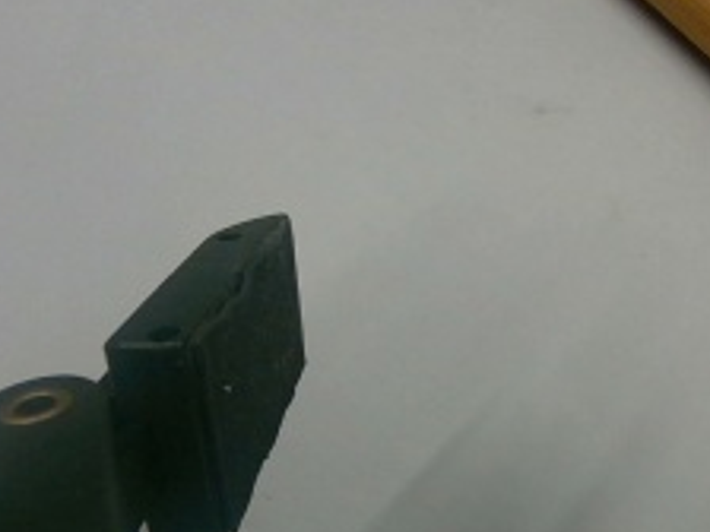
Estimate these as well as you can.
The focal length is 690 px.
What's the depth of the point at (245,286) in this frame?
=> Around 0.090 m.
What's the 3D distance the point at (255,191) to the point at (4,457)?
=> Around 0.120 m.
Which of the point at (454,159) and the point at (4,457) is at the greater distance from the camera?
=> The point at (454,159).
Please give distance of the point at (603,216) from the point at (619,229).
=> Around 0.006 m.
In this picture, how far from the camera is the point at (39,482)?
=> Around 0.066 m.
Is the gap between the camera and the point at (619,229) smaller than 0.1 m? Return a boolean.
=> False
depth of the point at (603,216)
=> Around 0.172 m.
Let me know the depth of the point at (255,191).
=> Around 0.184 m.
